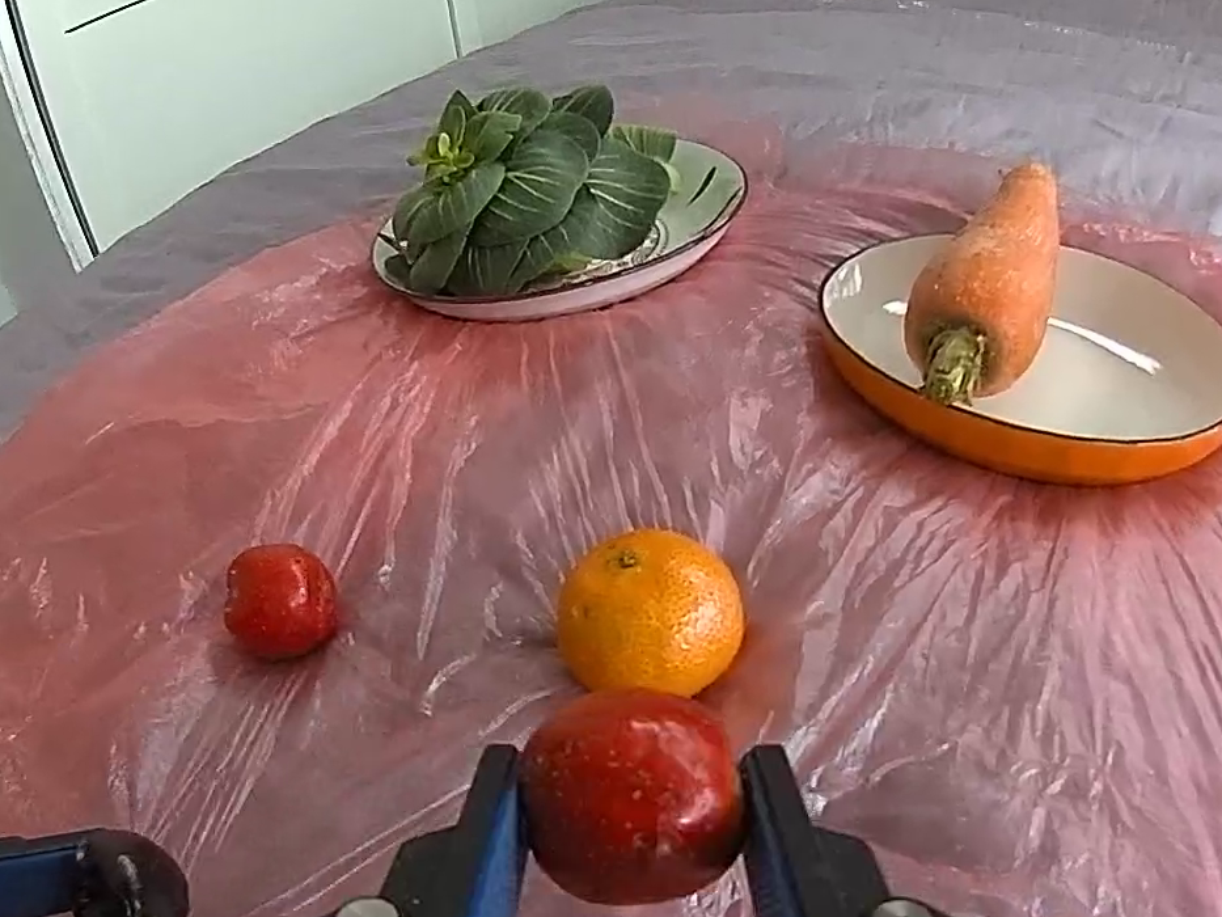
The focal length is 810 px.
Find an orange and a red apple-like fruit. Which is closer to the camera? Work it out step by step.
Orange: pixel (651, 609), depth ≈ 18.3 cm
Red apple-like fruit: pixel (629, 781), depth ≈ 10.4 cm
Depths: 10.4 < 18.3
Answer: red apple-like fruit
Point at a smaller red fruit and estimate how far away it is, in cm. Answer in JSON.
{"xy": [279, 592], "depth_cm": 20.7}
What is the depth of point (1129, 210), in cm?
33.1
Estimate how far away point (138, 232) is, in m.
0.516
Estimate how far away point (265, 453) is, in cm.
26.6
